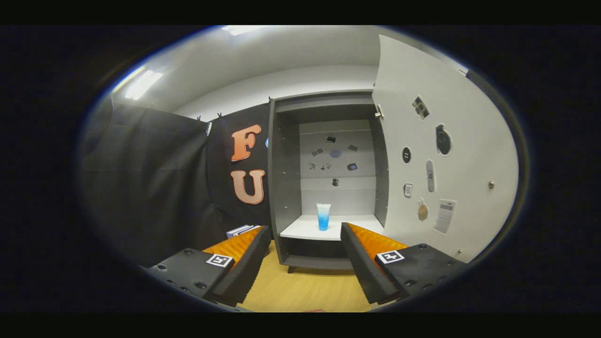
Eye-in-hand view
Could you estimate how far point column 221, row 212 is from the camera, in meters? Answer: 1.089 meters.
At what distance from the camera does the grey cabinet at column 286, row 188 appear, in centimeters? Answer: 60.5 centimeters.
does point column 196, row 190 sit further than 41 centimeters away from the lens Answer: Yes.
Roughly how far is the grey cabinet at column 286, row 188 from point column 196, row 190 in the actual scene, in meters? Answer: 0.901 meters.
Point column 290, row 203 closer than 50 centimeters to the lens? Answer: No.
